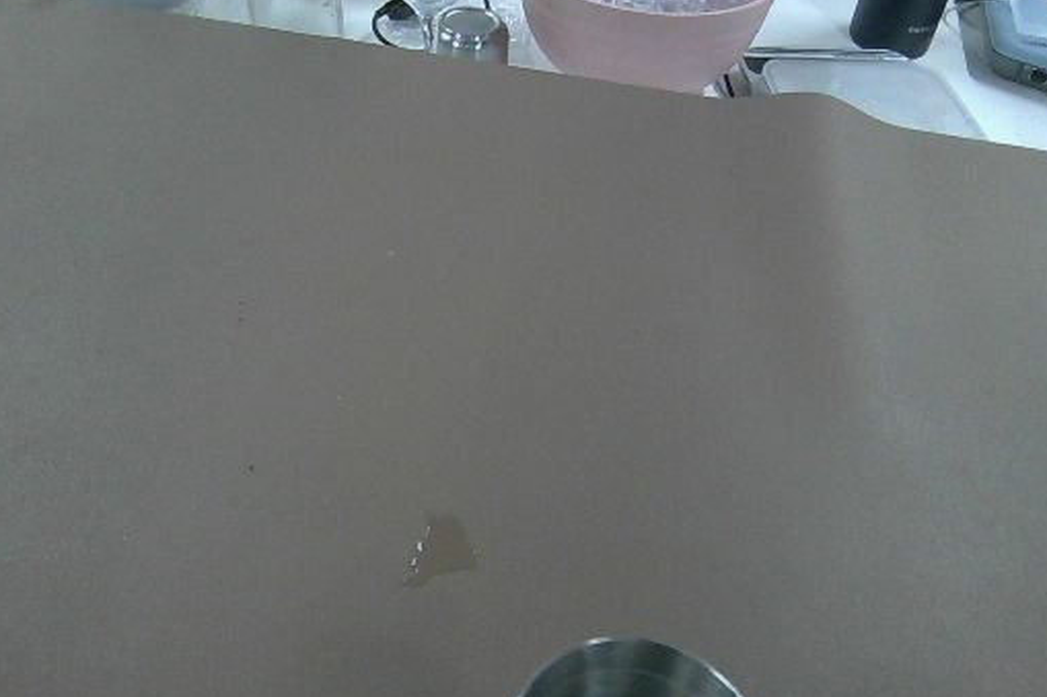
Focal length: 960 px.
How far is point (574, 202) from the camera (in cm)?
47.3
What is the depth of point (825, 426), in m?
0.388
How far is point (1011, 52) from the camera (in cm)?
79.1
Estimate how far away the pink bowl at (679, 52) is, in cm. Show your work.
Physical span ~ 16.2 cm
Edge pixels: (527, 21), (762, 21)
Apparent span = 762 - 527 = 235 px
Distance = focal length * physical span / apparent span = 960 * 16.2 / 235 = 66.2 cm
